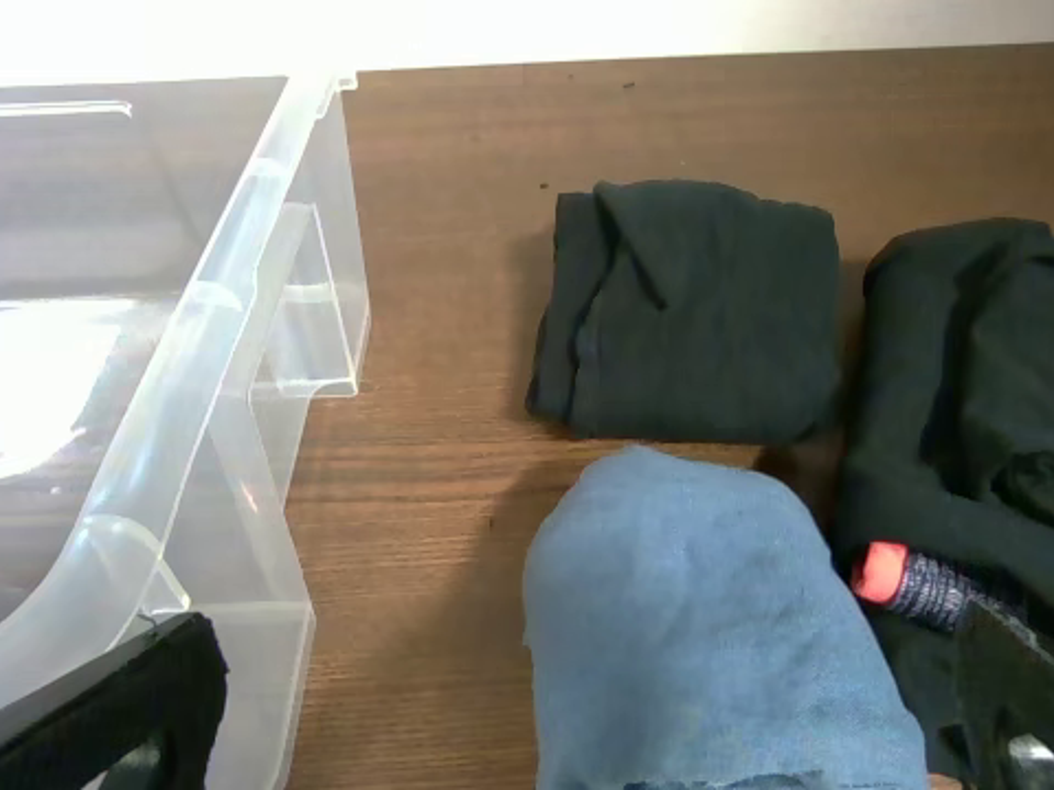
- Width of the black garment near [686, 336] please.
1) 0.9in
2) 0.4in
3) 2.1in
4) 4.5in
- 4
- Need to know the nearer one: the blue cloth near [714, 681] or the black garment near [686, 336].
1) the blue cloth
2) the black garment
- 1
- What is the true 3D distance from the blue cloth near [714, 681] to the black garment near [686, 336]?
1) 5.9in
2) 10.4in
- 1
